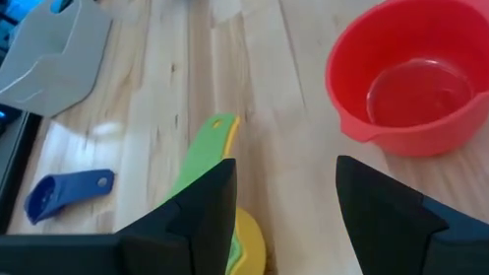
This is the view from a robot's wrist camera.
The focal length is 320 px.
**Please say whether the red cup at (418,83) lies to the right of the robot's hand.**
yep

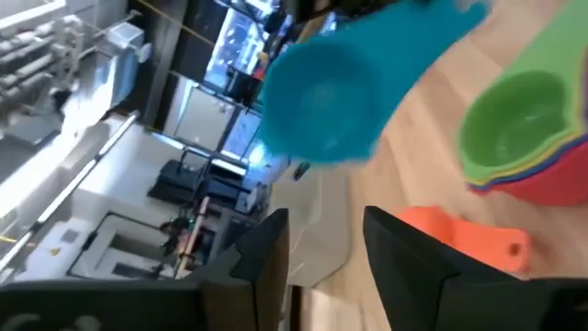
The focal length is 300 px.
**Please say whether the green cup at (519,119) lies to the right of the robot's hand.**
yep

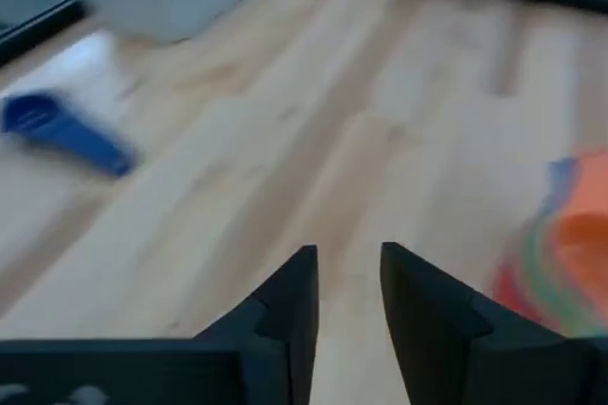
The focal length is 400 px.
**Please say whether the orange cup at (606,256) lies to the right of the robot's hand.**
yep

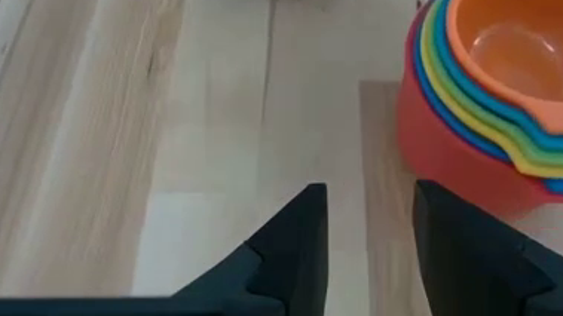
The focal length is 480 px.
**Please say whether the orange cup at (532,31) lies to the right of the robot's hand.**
yep

